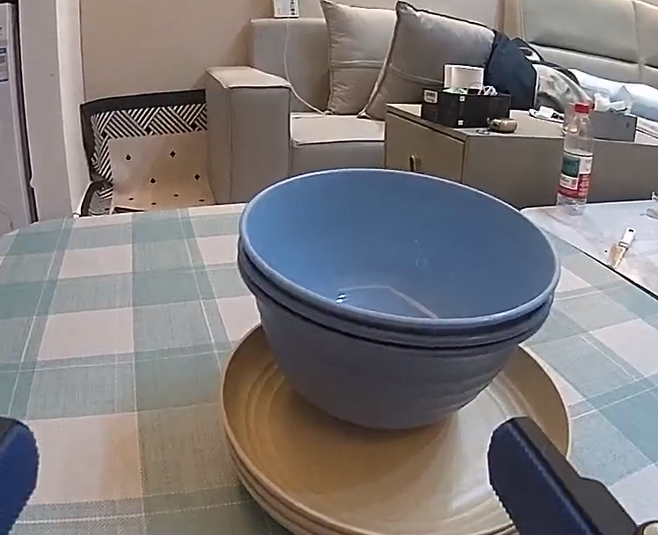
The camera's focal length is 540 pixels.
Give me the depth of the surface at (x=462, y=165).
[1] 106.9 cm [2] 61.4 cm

1

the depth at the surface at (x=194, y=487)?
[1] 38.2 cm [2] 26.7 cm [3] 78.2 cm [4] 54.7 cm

2

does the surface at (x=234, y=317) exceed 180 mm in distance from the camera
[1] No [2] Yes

2

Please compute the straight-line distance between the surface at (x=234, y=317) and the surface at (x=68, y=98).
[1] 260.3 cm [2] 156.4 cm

2

